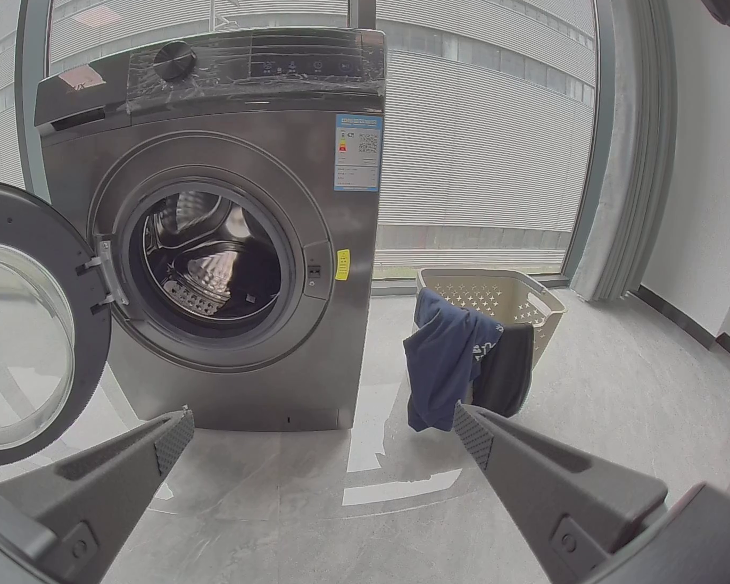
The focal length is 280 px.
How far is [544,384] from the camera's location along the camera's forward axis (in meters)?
0.888

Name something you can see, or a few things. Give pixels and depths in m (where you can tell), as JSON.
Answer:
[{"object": "machine", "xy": [234, 228]}, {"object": "blue garment", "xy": [442, 355], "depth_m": 0.578}]

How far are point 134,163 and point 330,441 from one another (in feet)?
2.396

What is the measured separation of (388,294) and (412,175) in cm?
56.9

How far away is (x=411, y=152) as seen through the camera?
1.129 m

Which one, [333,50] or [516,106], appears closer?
[333,50]

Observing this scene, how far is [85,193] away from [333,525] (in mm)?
785

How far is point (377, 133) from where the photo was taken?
0.359 meters

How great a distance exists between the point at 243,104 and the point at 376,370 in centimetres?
82.2

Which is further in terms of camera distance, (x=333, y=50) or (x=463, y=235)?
(x=463, y=235)

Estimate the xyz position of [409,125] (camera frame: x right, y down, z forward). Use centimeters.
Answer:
(21.2, -70.7, 106.9)

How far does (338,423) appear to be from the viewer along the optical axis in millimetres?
657

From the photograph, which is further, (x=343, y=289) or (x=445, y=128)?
(x=445, y=128)

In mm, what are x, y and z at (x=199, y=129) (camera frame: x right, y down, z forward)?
(-223, -226, 300)

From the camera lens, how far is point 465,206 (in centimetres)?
131.7

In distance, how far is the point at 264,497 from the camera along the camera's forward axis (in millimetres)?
501

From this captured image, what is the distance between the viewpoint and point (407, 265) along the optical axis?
1396 millimetres

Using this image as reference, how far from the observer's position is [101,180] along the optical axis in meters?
0.291
